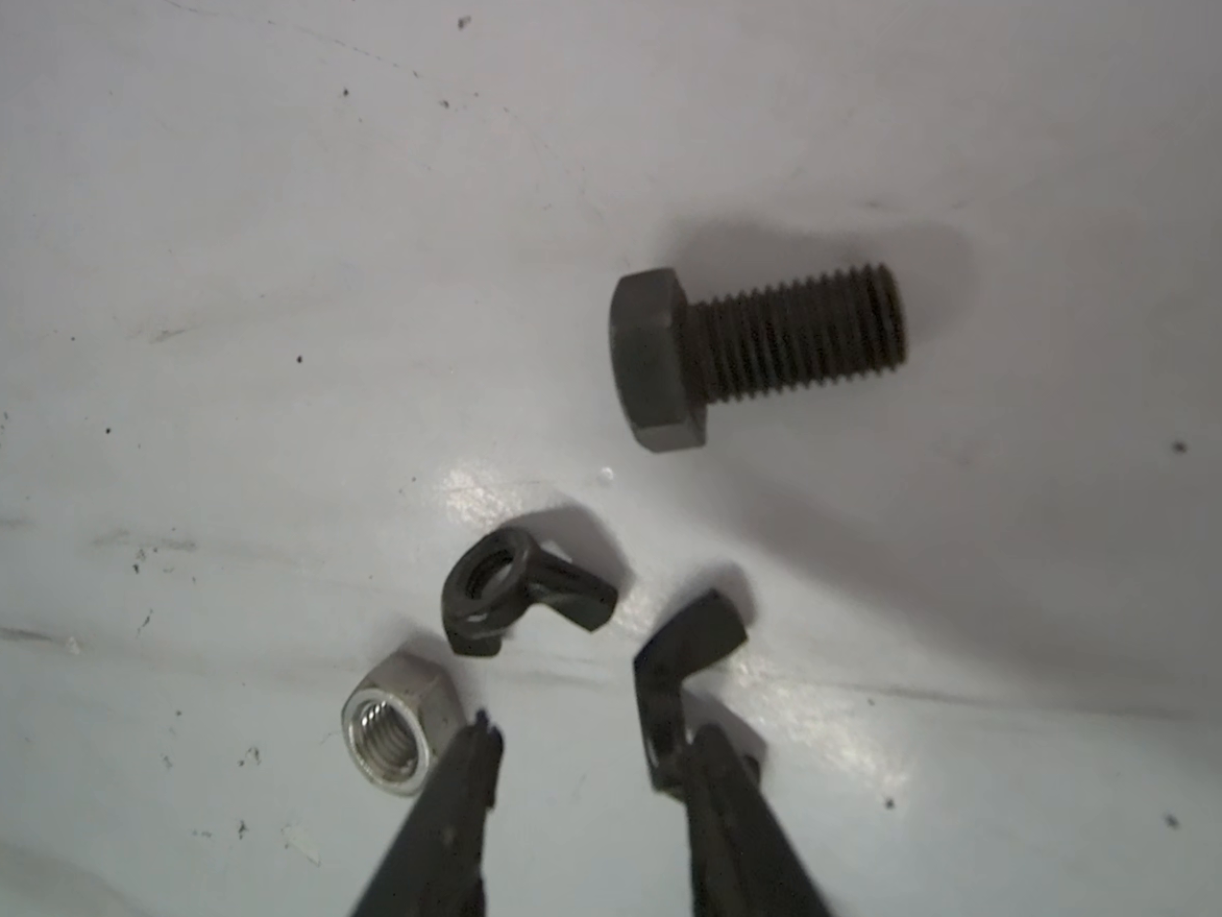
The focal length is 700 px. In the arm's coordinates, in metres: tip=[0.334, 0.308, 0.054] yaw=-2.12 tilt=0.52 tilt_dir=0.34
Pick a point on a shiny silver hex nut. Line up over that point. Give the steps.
Shiny silver hex nut: at (402, 708)
Where the gripper would land: (650, 645)
Error right in the picture ≈ -0.051 m
Error up in the picture ≈ -0.023 m
Picture right, in the arm's axes = (cos(yaw), sin(yaw)) = (cos(-2.12), sin(-2.12)) = (-0.522, -0.853)
Picture up, in the arm's axes = (-sin(yaw), cos(yaw)) = (0.853, -0.522)
Move = error right × picture right + error up × picture up = -0.051 × (-0.522, -0.853) + (-0.023) × (0.853, -0.522) = (0.007, 0.056) m
New position = tip + move = (0.334, 0.308) + (0.007, 0.056) = (0.341, 0.364) m
Distance to move = √(0.007² + 0.056²) = 0.056 m
Already lined up (within 0.02 m)? 0.056 ≥ 0.02, so no
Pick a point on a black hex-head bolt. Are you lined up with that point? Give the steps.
Black hex-head bolt: at (812, 331)
Where the gripper would land: (650, 645)
Error right in the picture ≈ 0.026 m
Error up in the picture ≈ 0.053 m
Picture right, in the arm's axes = (cos(yaw), sin(yaw)) = (cos(-2.12), sin(-2.12)) = (-0.522, -0.853)
Picture up, in the arm's axes = (-sin(yaw), cos(yaw)) = (0.853, -0.522)
Move = error right × picture right + error up × picture up = 0.026 × (-0.522, -0.853) + 0.053 × (0.853, -0.522) = (0.032, -0.050) m
New position = tip + move = (0.334, 0.308) + (0.032, -0.050) = (0.366, 0.258) m
Distance to move = √(0.032² + (-0.050)²) = 0.059 m
Lined up (within 0.02 m)? 0.059 ≥ 0.02, so no
